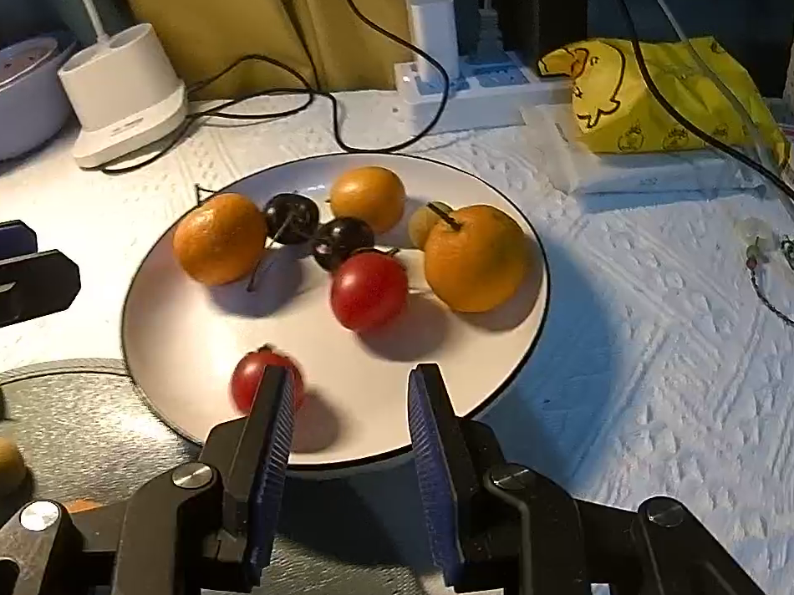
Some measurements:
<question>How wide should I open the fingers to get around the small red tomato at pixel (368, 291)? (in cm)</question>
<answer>3.0</answer>
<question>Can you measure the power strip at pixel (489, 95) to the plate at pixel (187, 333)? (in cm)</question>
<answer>23.2</answer>
